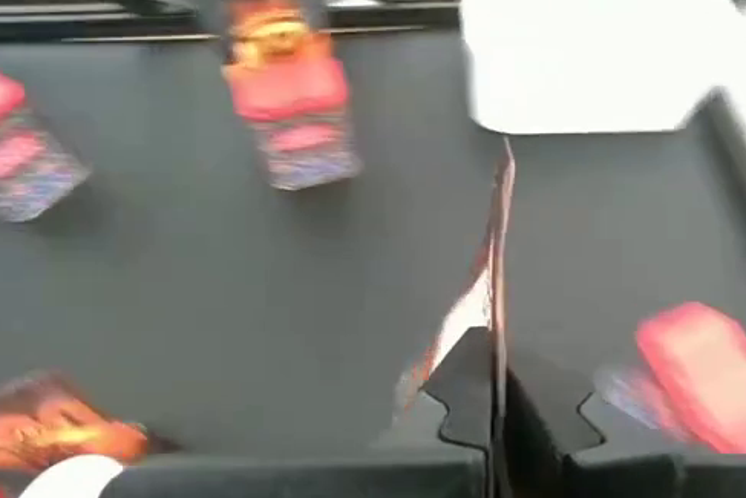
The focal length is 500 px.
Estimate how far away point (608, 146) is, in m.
0.42
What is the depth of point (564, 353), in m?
0.33
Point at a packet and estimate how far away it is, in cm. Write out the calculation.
Position in the image: (285, 77)
Opposite edges: (235, 103), (343, 75)
Apparent span = √((343 − 235)² + (103 − 75)²) = 112 px
True span ≈ 7.4 cm
Distance from the camera = focal length × true span ÷ apparent span = 500 × 7.4 ÷ 112 = 33.0 cm
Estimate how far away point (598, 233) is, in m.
0.38
